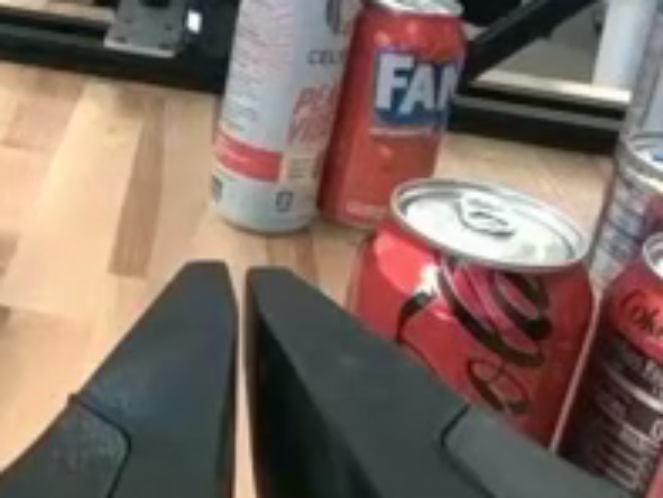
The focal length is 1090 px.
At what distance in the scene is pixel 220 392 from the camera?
0.078 metres

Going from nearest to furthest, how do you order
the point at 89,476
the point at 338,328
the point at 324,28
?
the point at 89,476 < the point at 338,328 < the point at 324,28

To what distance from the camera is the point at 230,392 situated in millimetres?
79

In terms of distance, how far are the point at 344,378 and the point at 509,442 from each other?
0.013 meters

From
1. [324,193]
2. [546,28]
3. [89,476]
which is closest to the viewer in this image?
[89,476]

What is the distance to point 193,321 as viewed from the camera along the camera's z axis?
91 millimetres

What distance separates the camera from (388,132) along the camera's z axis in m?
0.561

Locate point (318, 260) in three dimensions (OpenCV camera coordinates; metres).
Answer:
(-0.009, 0.005, 0.548)

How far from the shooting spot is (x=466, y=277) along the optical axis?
290 millimetres

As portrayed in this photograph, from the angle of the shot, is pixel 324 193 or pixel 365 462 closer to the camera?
pixel 365 462

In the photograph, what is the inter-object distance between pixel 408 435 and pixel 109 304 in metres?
0.406

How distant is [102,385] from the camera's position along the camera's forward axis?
78 mm

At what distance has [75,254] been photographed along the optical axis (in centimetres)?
50.0

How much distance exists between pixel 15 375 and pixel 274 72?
203 mm

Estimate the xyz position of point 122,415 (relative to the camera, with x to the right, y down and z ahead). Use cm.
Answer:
(-1.4, 1.1, 7.3)

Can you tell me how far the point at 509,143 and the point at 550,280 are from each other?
1.622 feet

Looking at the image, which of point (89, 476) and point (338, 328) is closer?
point (89, 476)

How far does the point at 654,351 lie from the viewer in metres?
0.301

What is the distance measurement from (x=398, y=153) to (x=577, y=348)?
0.273 m

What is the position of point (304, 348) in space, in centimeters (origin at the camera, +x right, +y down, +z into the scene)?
(-0.3, 0.8, 8.8)

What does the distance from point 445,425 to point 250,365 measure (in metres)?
0.024

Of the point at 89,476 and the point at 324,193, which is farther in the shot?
the point at 324,193

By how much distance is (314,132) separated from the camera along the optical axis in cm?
54.9
